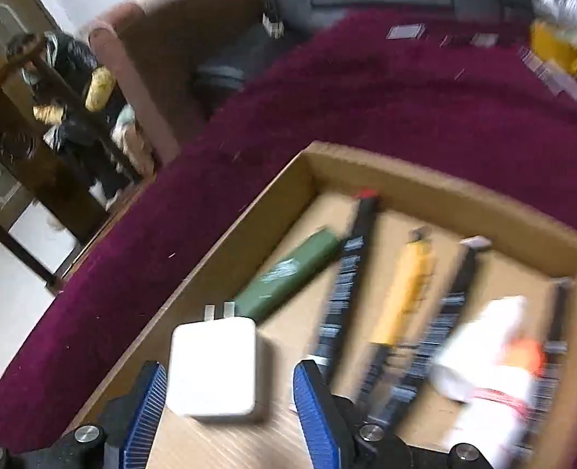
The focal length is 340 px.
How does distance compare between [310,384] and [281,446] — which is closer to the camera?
[310,384]

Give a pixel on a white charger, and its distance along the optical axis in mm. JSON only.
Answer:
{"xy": [215, 370], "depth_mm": 150}

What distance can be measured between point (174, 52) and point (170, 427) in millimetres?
1289

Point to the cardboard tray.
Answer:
[436, 172]

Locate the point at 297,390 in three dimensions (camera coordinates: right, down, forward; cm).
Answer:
(0.4, 5.2, 10.5)

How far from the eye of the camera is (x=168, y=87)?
113.4cm

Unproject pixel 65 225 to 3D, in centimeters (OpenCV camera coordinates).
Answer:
(-53.3, -3.8, 68.4)

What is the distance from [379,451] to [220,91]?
1277 millimetres

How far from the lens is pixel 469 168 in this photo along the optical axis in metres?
0.231

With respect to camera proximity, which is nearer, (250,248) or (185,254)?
(250,248)

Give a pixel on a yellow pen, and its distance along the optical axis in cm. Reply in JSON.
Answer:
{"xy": [403, 284], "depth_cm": 17.8}

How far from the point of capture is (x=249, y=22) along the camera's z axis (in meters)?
1.339

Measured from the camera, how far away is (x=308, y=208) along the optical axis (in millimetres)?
239

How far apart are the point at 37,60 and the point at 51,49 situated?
0.849 m

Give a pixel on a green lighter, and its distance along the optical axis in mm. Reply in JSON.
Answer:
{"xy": [289, 273], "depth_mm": 195}

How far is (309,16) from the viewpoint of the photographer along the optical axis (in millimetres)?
1225

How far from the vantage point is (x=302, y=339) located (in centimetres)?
17.7

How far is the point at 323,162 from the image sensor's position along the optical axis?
225mm

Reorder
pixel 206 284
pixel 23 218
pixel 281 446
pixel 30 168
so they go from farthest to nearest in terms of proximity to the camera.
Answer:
pixel 23 218
pixel 30 168
pixel 206 284
pixel 281 446

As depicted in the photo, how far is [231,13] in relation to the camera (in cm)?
124.3

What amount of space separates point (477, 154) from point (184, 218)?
0.814ft
